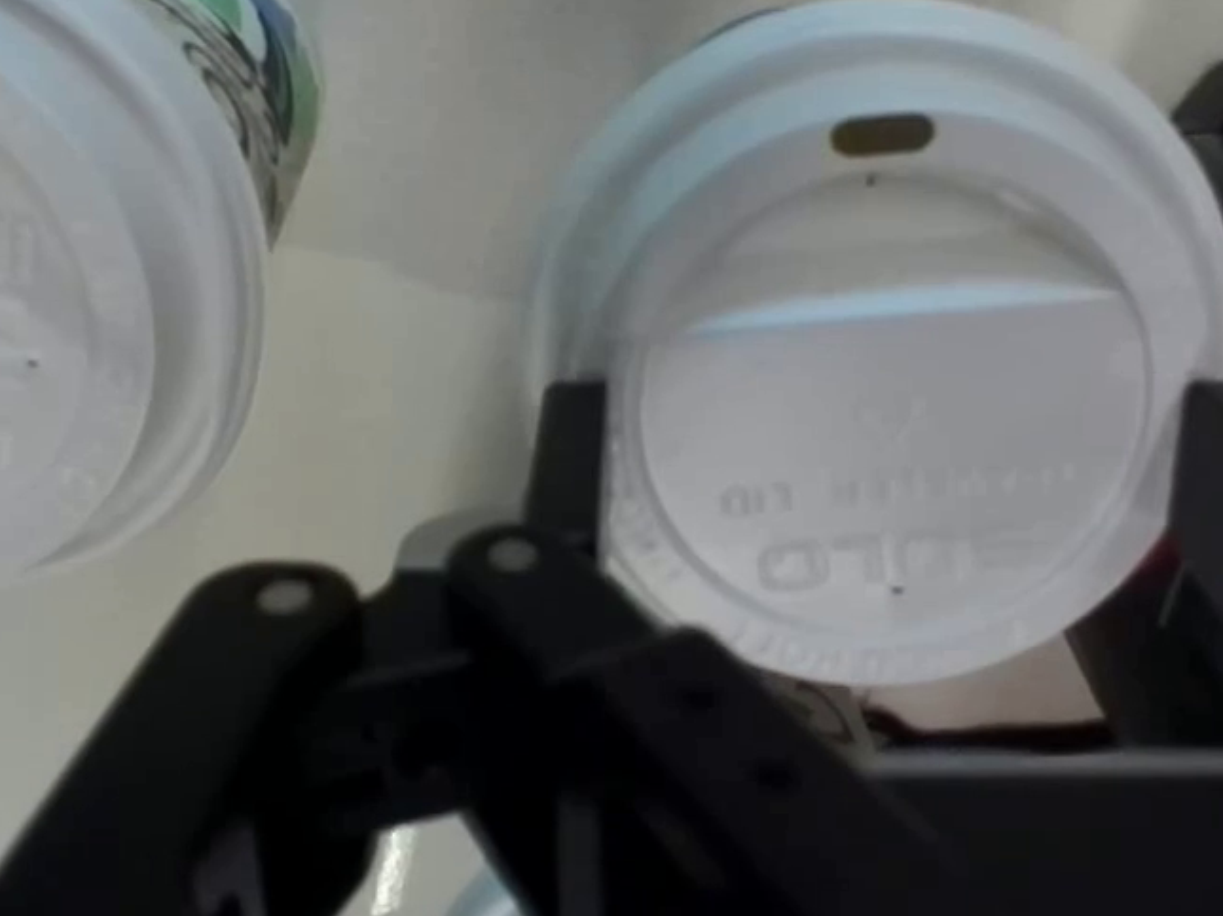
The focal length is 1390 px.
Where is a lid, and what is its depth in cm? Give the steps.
Location: (884, 279)
Opposite edges: (557, 202), (1171, 463)
Apparent span = √((1171 - 557)² + (463 - 202)²) = 667 px
True span ≈ 8.0 cm
Distance from the camera = focal length × true span / apparent span = 1390 × 8.0 / 667 = 16.7 cm
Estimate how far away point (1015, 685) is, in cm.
33.0
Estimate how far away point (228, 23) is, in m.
0.220
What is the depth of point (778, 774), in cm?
8.7
